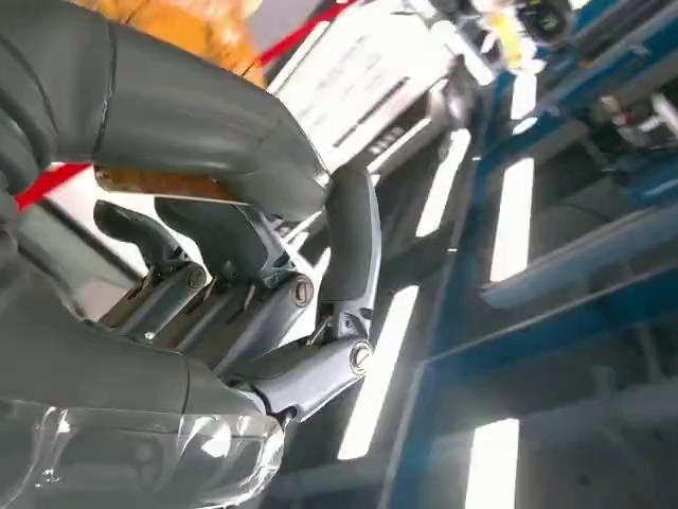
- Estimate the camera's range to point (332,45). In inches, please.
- Approx. 288.8 inches
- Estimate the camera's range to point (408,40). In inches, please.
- Approx. 274.9 inches
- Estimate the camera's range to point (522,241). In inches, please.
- Approx. 109.8 inches
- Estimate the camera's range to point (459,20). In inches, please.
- Approx. 69.7 inches
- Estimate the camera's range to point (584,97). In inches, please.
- Approx. 148.6 inches
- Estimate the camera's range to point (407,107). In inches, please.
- Approx. 297.7 inches
